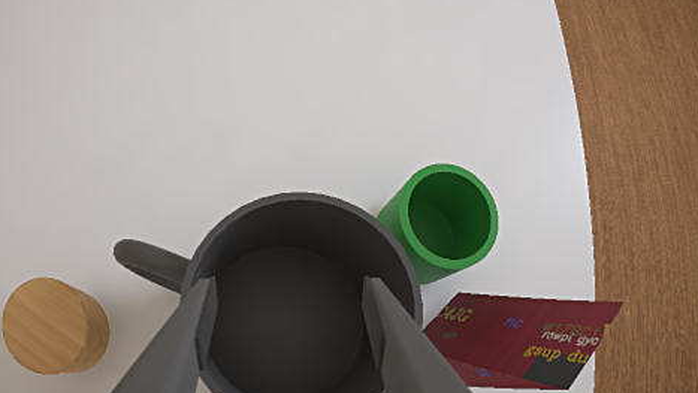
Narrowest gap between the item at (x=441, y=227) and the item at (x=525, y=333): 12 mm
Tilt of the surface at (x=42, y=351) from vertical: 90°
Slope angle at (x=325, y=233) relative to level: 90°
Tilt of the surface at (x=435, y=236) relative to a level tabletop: 0°
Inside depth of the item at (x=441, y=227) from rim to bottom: 42 mm
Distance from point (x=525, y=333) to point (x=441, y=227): 91 mm
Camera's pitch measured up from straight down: 24°
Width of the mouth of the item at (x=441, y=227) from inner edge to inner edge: 43 mm
